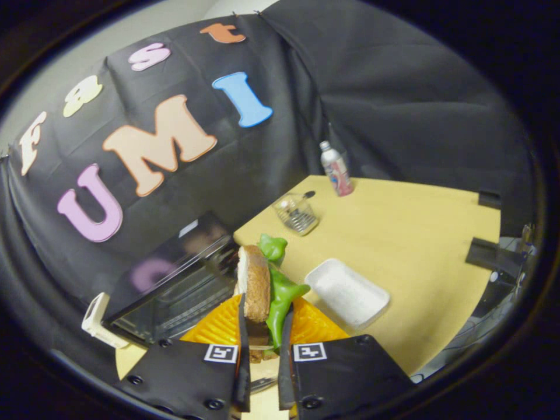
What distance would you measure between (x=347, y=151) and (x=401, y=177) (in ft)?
1.102

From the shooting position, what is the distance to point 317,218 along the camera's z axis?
0.498m

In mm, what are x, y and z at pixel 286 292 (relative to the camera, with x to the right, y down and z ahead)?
(4, 58, 107)

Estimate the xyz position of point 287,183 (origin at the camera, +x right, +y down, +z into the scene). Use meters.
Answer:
(0.034, -0.128, 0.793)

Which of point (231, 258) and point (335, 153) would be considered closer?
point (231, 258)

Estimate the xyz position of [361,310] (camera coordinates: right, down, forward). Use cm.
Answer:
(11.8, 15.8, 21.6)

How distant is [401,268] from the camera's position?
0.870 feet

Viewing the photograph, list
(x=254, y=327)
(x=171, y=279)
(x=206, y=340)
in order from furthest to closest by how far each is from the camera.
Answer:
(x=171, y=279)
(x=254, y=327)
(x=206, y=340)

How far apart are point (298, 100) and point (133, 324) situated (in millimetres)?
1057

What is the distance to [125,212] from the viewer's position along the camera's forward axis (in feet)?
1.697

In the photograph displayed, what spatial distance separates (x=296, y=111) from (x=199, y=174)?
52.9cm

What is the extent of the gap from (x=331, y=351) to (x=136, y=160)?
2.368 feet

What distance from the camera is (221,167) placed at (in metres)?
0.658

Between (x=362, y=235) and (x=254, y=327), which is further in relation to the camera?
(x=362, y=235)

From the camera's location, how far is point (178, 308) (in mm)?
316

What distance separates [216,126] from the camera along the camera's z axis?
61.2cm

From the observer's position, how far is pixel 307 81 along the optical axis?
738 mm

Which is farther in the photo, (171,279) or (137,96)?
(137,96)

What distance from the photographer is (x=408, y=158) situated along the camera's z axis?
0.720m

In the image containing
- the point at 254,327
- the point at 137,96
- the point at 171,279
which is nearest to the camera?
the point at 254,327

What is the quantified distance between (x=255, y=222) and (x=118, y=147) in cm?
60.4

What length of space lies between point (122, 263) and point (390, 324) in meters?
0.855

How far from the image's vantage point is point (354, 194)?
0.532 m
